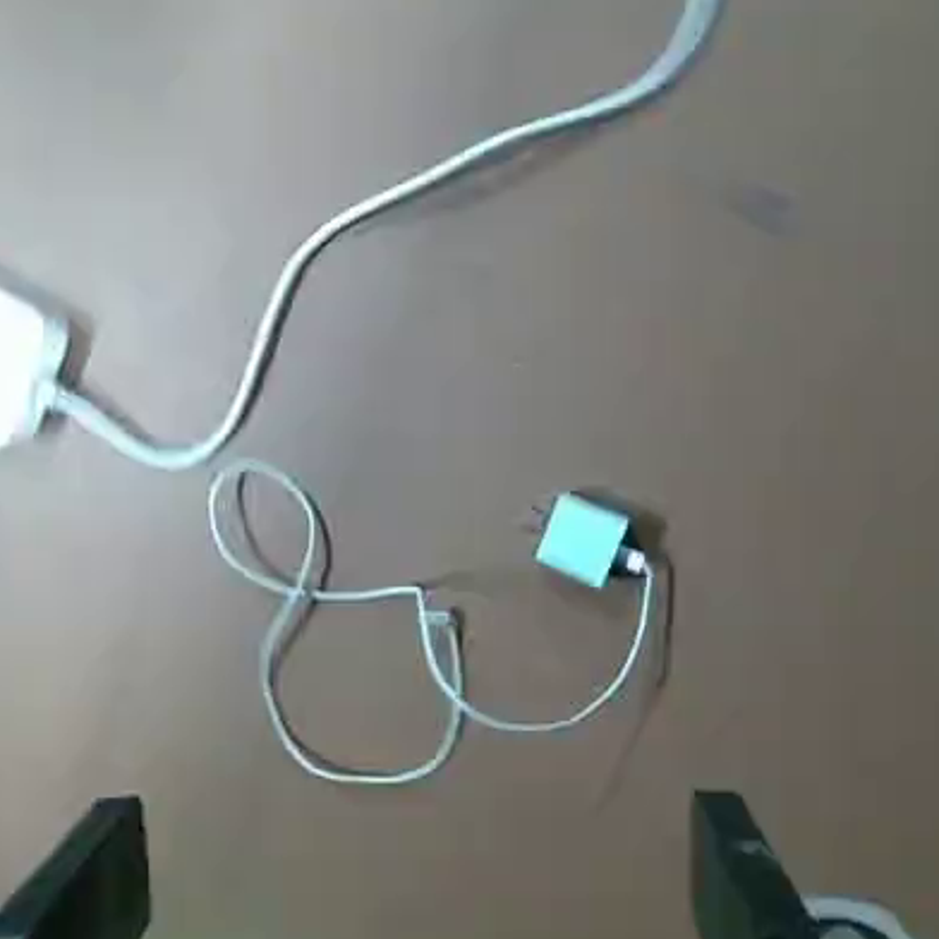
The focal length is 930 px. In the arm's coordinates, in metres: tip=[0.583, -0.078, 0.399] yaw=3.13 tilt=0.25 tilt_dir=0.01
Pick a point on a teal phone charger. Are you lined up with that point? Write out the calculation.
Teal phone charger: at (590, 542)
Spot straight below the gripper: (637, 487)
Error right in the image ≈ -0.024 m
Error up in the image ≈ -0.028 m
Image right, in the arm's axes = (cos(yaw), sin(yaw)) = (cos(3.13), sin(3.13)) = (-1.000, 0.012)
Image up, in the arm's axes = (-sin(yaw), cos(yaw)) = (-0.012, -1.000)
Move = error right * image right + error up * image up = -0.024 * (-1.000, 0.012) + (-0.028) * (-0.012, -1.000) = (0.024, 0.028) m
Target = tip + move = (0.583, -0.078) + (0.024, 0.028) = (0.607, -0.050) m
Length of the move = sqrt(0.024^2 + 0.028^2) = 0.037 m
Lined up (within 0.02 m)? 0.037 >= 0.02, so no
